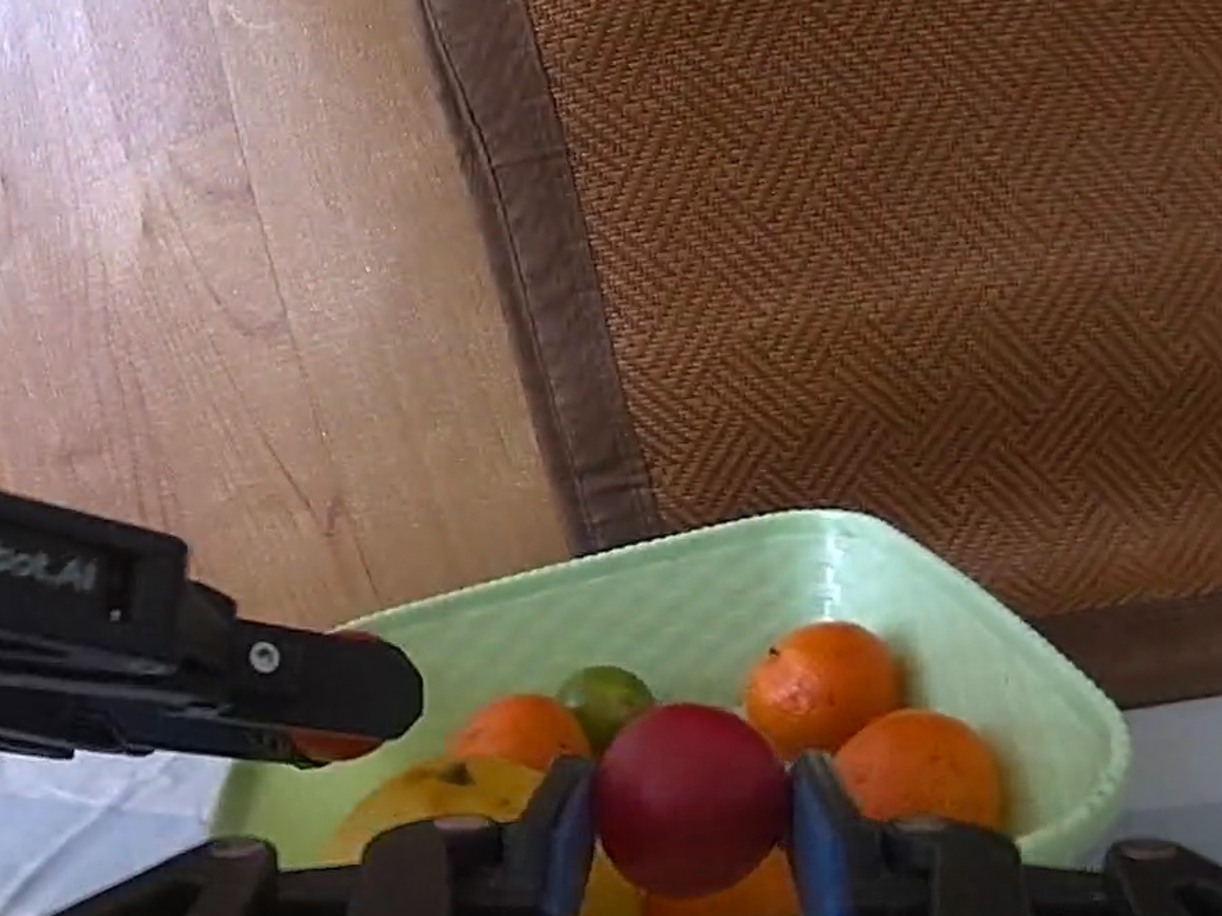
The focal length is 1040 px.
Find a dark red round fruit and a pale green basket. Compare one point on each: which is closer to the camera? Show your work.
Dark red round fruit: at (691, 792), depth ~ 13.3 cm
Pale green basket: at (683, 610), depth ~ 29.7 cm
Compare the depths: 13.3 < 29.7
Answer: dark red round fruit
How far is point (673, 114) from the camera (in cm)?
30.4
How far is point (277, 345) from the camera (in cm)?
37.5
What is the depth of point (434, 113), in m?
0.33
